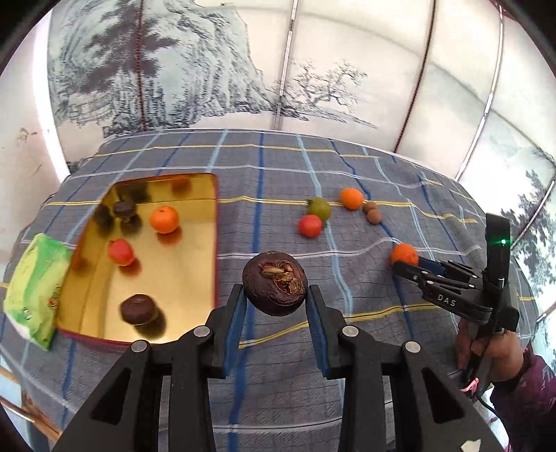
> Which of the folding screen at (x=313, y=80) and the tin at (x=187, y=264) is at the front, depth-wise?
tin
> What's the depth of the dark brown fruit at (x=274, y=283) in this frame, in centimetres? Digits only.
10.8
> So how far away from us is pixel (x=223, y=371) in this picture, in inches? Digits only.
2.5
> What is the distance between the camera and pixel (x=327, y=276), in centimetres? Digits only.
25.4
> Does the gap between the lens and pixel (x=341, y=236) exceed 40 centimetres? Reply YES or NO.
NO
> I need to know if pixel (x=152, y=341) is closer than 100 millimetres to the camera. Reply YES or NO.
NO
